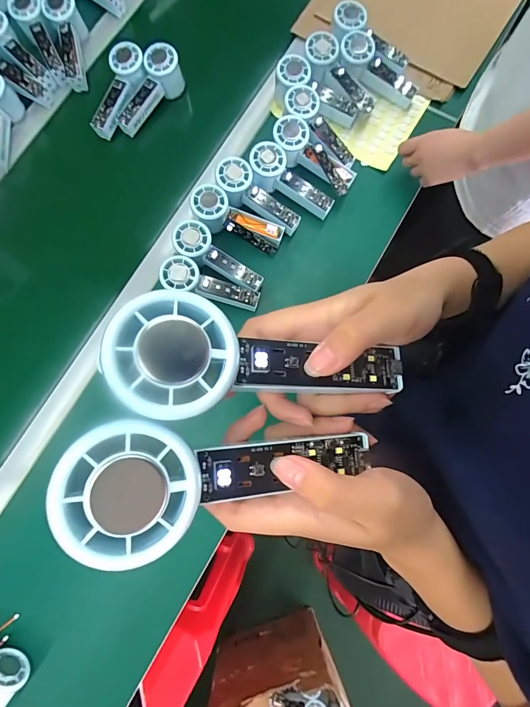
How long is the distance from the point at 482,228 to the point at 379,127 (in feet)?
0.828

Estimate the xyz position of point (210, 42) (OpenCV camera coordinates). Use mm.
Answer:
(-183, -1043, 1200)

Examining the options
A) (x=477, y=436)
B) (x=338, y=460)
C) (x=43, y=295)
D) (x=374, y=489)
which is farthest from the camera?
(x=43, y=295)

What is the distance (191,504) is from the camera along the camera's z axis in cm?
15.2

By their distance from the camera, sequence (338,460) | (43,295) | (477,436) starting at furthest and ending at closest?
(43,295), (477,436), (338,460)

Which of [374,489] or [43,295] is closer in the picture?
[374,489]

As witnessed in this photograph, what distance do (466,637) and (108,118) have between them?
0.796 metres

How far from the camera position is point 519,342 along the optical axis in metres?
0.214

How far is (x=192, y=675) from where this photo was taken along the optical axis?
0.656m

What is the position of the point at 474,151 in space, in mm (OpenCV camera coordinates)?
(290, -279, 495)

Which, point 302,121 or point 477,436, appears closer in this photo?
point 477,436

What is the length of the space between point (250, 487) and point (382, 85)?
0.710 metres

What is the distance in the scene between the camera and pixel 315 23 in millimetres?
663

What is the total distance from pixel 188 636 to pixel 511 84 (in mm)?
1119

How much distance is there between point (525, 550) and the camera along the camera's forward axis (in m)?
0.172

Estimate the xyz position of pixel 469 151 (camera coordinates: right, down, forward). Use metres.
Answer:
(0.285, -0.281, 0.498)

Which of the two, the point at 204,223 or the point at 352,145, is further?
the point at 352,145

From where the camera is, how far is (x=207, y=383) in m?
0.159

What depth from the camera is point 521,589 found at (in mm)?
173

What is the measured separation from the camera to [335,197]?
590 millimetres

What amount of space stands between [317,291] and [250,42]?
1226 millimetres

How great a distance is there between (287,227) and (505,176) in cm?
33.8

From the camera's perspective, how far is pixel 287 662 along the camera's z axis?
92.1 centimetres
